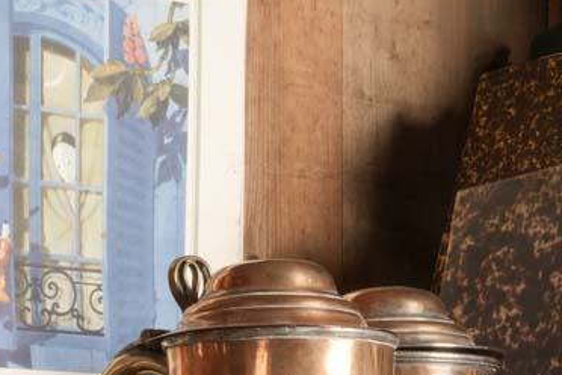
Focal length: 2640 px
1. Q: distance between the illustrated poster near column 38, row 213 and the copper tankard lid near column 263, row 297?
[A] 17.4 cm [B] 8.2 cm
A
2. From where this photo was taken, how far away is the illustrated poster?
[A] 116.0 cm [B] 188.4 cm
A
3. So how long's the copper tankard lid near column 263, row 297?
[A] 8.3 cm [B] 2.4 cm [C] 15.2 cm [D] 4.5 cm
A
